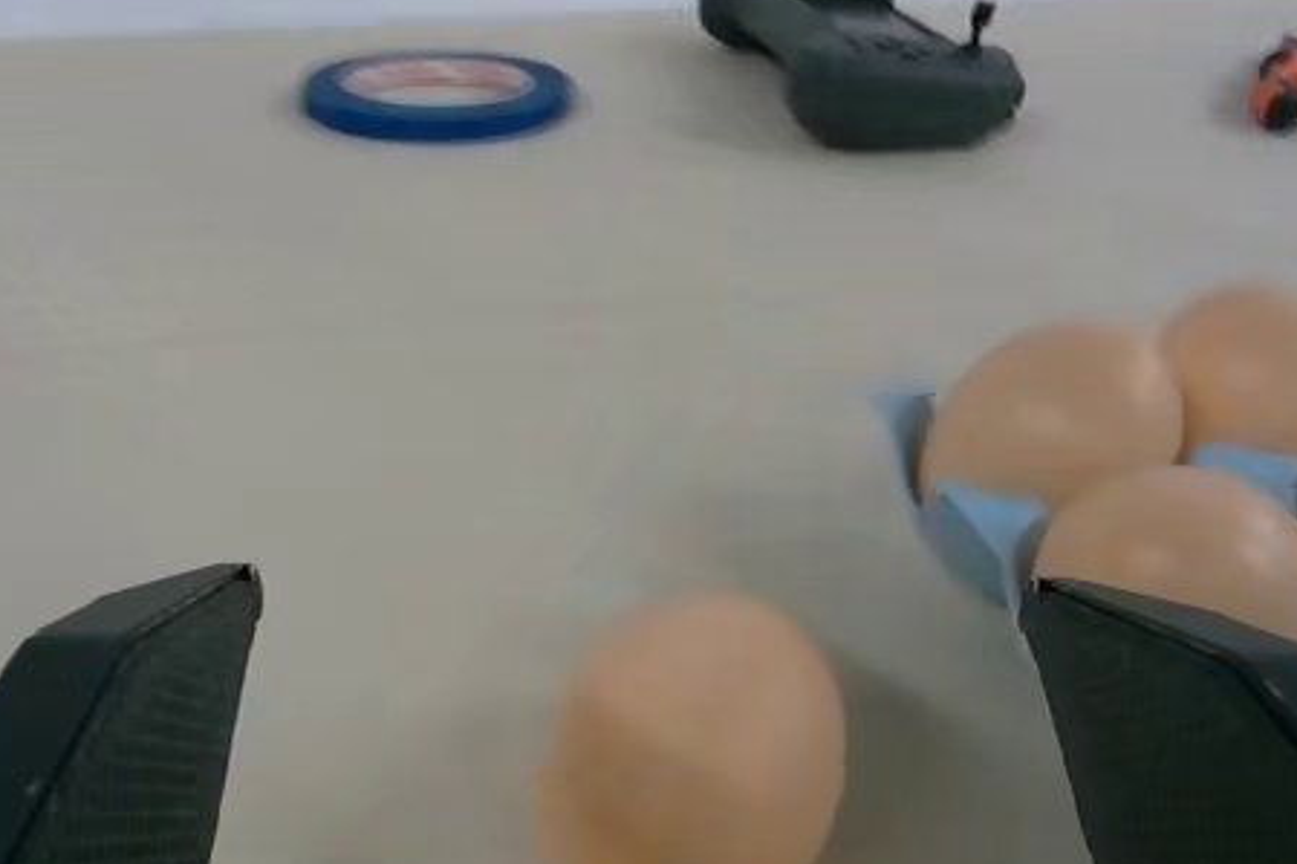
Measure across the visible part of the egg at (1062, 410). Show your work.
Physical span ≈ 4.2 cm
Opposite edges: (918, 468), (1165, 369)
Span in the image = √((1165 − 918)² + (468 − 369)²) = 266 px
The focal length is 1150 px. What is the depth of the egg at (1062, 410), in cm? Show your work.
Distance from the camera = focal length × physical span / span in the image = 1150 × 4.2 / 266 = 18.2 cm
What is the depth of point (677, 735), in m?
0.136
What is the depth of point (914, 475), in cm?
20.5
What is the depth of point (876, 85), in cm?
43.5
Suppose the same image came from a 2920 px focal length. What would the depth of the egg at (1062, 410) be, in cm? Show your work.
Distance from the camera = focal length × physical span / span in the image = 2920 × 4.2 / 266 = 46.1 cm
